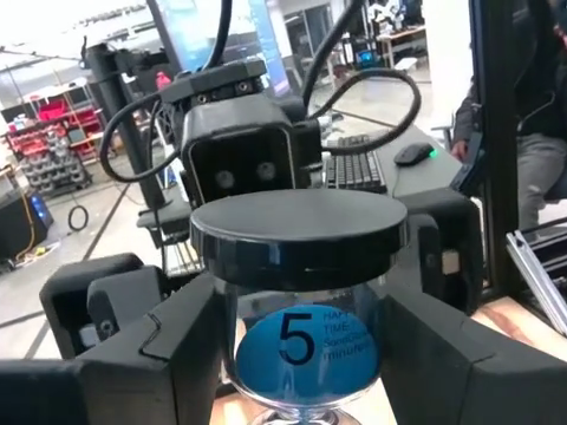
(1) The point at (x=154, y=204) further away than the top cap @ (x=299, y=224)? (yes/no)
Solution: Yes
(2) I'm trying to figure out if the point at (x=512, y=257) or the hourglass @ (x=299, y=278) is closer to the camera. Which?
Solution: The hourglass @ (x=299, y=278)
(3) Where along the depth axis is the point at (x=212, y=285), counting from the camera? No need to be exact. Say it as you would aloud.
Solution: Nine centimetres
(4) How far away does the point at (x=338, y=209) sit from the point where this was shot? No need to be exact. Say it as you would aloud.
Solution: Nine centimetres
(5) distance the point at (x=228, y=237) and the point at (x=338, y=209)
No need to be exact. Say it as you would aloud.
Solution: Three centimetres
